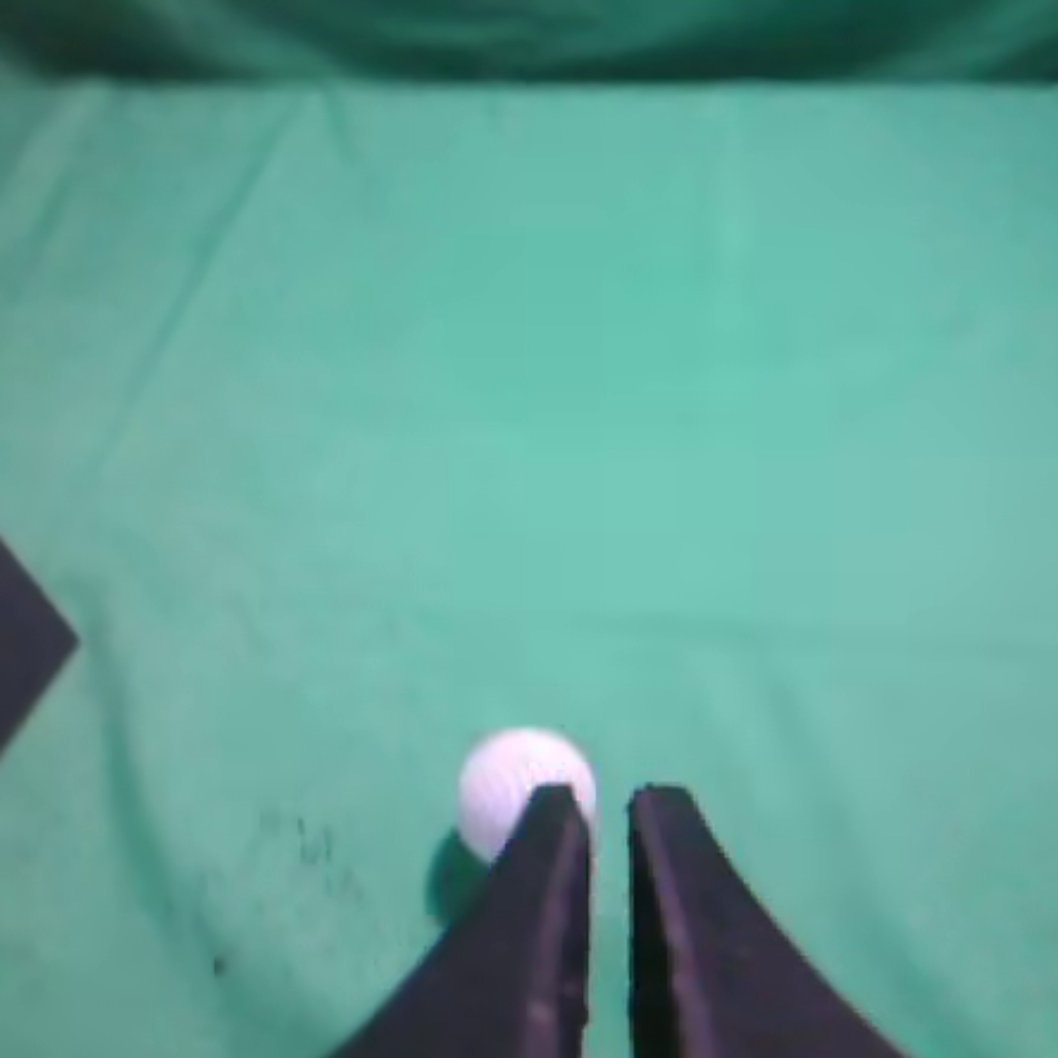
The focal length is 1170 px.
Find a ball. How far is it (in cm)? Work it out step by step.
Pixel: (511, 763)
Edge pixels: (461, 808), (587, 763)
Size in the image = √((587 - 461)² + (808 - 763)²) = 134 px
Actual size ≈ 3.6 cm
Distance from the camera = focal length · actual size / size in the image = 1170 · 3.6 / 134 = 31.4 cm
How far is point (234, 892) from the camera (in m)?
0.340
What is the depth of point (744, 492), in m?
0.424
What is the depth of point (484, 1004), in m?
0.076
